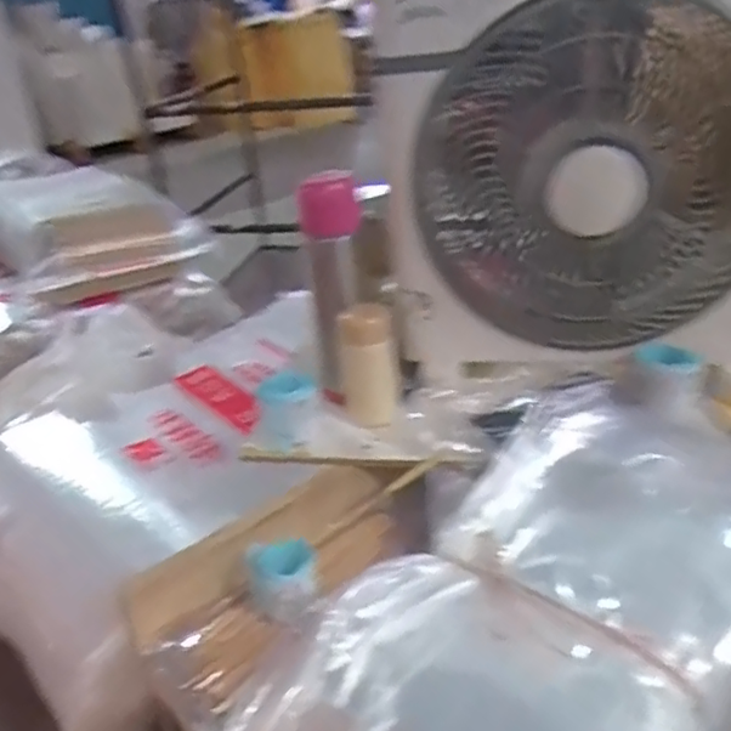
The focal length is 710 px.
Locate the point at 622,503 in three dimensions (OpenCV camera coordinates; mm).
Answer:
(198, 106, 549)

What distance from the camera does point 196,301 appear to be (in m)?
1.380

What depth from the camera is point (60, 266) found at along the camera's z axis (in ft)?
3.925

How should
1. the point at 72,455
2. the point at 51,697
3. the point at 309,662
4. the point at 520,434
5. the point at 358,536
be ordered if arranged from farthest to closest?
the point at 72,455 > the point at 51,697 > the point at 358,536 > the point at 520,434 > the point at 309,662

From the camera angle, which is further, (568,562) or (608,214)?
(608,214)

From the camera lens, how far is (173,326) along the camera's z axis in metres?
1.352

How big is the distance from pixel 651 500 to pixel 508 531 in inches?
4.35

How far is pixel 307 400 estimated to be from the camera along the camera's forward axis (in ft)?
2.319

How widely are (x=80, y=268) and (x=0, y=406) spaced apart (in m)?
0.294

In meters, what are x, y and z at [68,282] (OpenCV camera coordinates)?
(-0.512, -0.143, 1.227)

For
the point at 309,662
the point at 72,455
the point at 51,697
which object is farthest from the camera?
the point at 72,455

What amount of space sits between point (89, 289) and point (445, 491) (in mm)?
899

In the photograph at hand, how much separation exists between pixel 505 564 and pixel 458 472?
0.366ft

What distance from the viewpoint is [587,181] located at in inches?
24.72

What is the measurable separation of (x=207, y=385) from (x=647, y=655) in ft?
2.487

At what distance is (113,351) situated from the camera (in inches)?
43.20

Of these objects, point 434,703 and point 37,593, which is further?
point 37,593

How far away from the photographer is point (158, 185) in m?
2.087

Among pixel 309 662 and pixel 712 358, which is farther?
pixel 712 358

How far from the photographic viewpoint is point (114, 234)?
54.80 inches

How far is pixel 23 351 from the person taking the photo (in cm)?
120.7

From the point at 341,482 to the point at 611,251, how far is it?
1.116ft

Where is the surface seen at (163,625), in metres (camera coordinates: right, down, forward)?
(-0.168, 0.216, 0.590)
